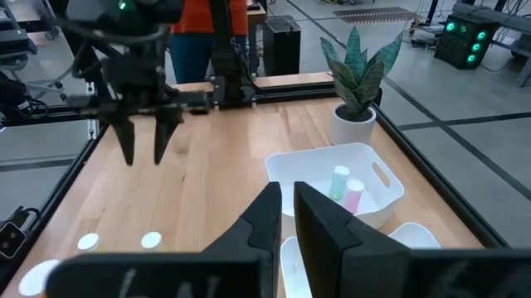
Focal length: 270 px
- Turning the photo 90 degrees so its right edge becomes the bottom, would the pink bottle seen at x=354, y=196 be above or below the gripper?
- Below
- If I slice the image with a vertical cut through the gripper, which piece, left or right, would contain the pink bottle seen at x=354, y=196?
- Right
